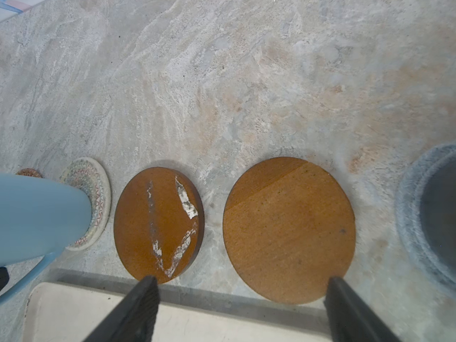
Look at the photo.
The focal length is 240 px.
Along the direction of approach, how far does the pale woven round coaster at pixel <85, 175> lie ahead of the tips?
Answer:
Something like 19.6 centimeters.
depth of the blue-grey coaster at pixel <455, 285>
Answer:
I'd estimate 15.6 centimeters.
how far sideways is the pale woven round coaster at pixel <85, 175> from the tool tip
Answer:
Just about 19.1 centimeters left.
